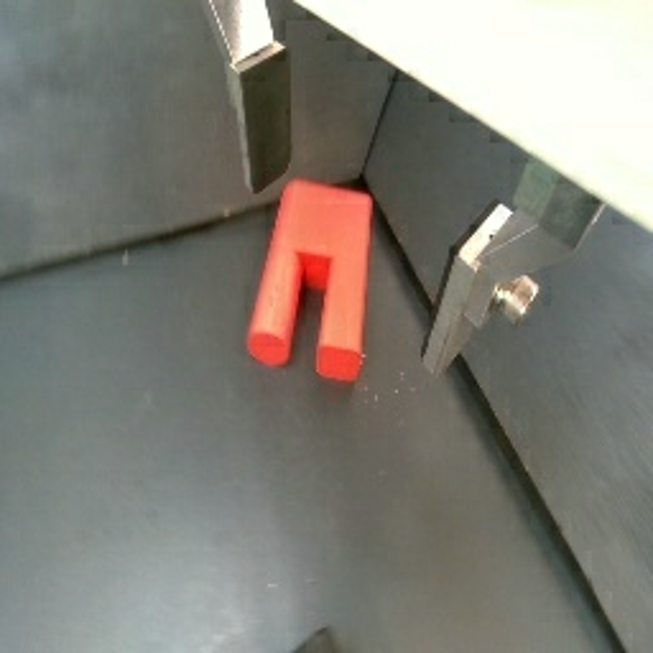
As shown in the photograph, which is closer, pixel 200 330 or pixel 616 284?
pixel 616 284

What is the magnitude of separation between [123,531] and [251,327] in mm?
97

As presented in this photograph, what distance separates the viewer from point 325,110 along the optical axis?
0.29m

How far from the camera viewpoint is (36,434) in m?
0.20

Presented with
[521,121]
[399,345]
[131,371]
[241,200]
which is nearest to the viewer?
[521,121]

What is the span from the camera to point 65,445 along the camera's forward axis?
0.20 metres

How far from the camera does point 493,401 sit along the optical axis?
0.22 meters

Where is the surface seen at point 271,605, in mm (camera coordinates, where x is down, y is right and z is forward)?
(92, -21, 176)

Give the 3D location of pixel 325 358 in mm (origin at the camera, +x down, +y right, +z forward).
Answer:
(12, 4, 222)

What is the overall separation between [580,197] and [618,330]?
13.5 cm

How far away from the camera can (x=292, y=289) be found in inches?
9.22

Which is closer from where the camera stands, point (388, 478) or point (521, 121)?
point (521, 121)

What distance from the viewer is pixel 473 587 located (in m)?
0.18

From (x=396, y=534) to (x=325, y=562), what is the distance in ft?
0.12

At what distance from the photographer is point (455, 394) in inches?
9.20

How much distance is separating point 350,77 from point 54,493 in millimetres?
268

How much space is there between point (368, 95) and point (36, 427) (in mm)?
266

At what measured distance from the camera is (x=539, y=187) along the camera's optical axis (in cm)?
9.6

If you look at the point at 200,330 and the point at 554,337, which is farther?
the point at 200,330

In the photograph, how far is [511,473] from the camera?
213 millimetres

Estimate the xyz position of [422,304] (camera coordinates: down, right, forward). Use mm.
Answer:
(-12, 68, 264)

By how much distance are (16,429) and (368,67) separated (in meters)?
0.28

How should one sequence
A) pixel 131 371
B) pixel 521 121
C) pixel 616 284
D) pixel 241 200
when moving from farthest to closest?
1. pixel 241 200
2. pixel 131 371
3. pixel 616 284
4. pixel 521 121
